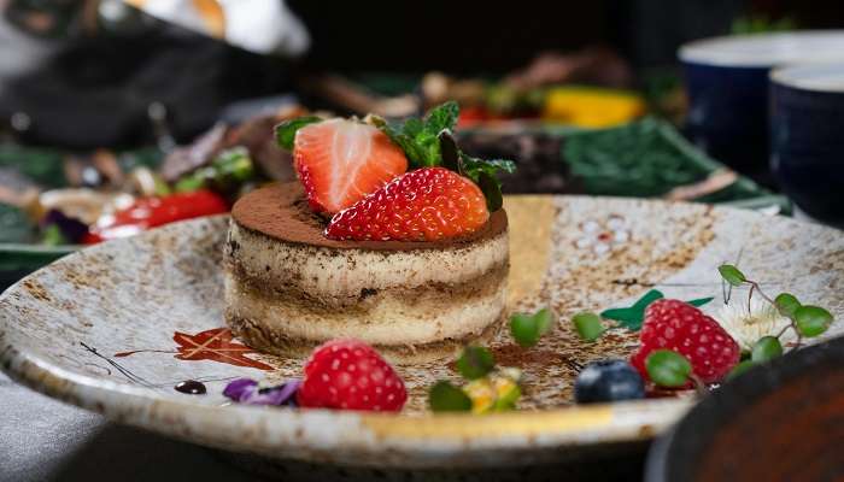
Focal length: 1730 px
Jaw opening for the layered dessert cake? In centimetres, please. Answer: 7.0
How far from the camera would you say the purple flower petal @ <262, 394> is? In centimetres, please. Answer: 38.3
Give an estimate of the overall length of the blueberry. In centimetres, please. Answer: 1.4
What length does the whole strawberry @ <415, 209> have? In centimetres, please. Answer: 3.9
